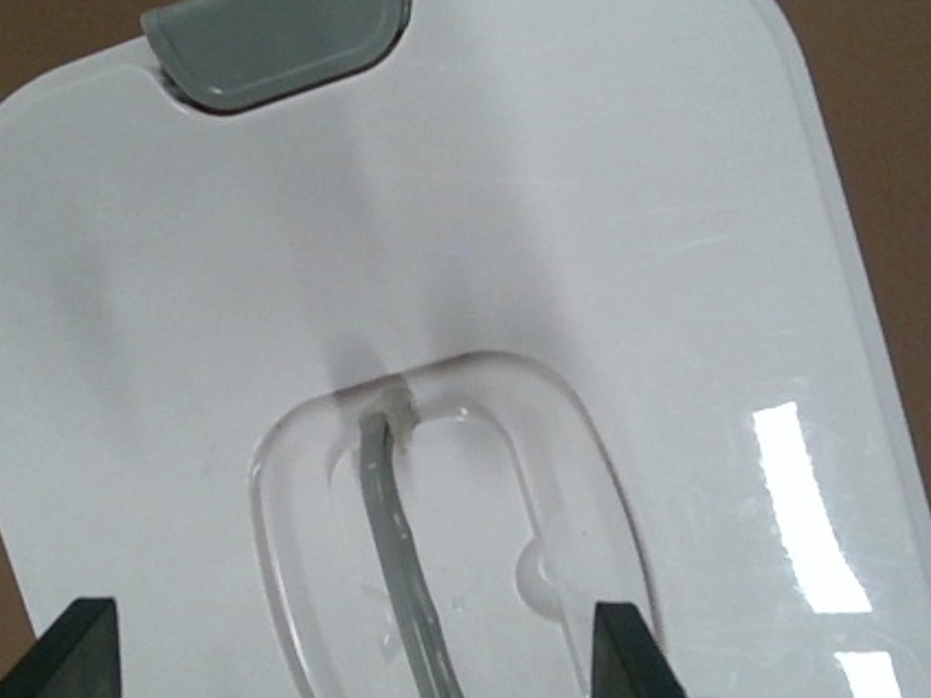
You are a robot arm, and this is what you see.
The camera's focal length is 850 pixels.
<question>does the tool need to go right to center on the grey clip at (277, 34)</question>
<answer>no</answer>
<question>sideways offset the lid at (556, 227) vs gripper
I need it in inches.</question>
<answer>right by 1.8 inches</answer>
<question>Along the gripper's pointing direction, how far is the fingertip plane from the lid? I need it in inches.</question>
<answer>2.0 inches</answer>
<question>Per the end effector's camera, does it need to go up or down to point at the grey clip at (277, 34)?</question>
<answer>up</answer>
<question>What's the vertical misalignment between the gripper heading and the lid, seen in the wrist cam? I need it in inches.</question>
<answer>up by 3.3 inches</answer>
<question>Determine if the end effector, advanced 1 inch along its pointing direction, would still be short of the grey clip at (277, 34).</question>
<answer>yes</answer>
